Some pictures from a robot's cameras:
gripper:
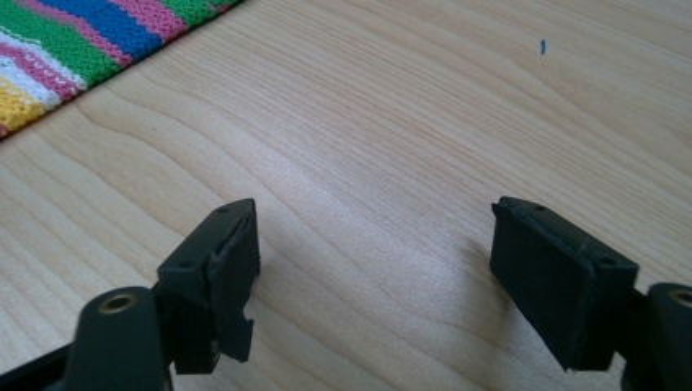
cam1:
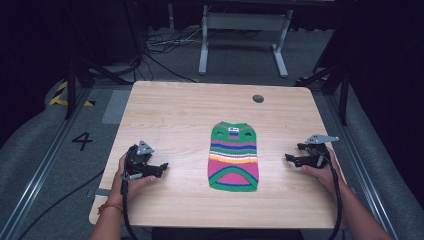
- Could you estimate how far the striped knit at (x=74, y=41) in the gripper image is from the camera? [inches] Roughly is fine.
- 6 inches
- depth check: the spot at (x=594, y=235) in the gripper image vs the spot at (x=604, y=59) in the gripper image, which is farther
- the spot at (x=604, y=59) in the gripper image
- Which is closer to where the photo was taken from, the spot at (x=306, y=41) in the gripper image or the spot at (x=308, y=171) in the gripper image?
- the spot at (x=308, y=171) in the gripper image
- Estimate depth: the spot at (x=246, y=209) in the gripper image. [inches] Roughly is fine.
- 3 inches
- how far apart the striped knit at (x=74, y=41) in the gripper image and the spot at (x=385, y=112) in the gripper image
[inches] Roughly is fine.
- 5 inches
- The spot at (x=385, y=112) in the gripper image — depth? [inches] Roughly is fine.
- 5 inches
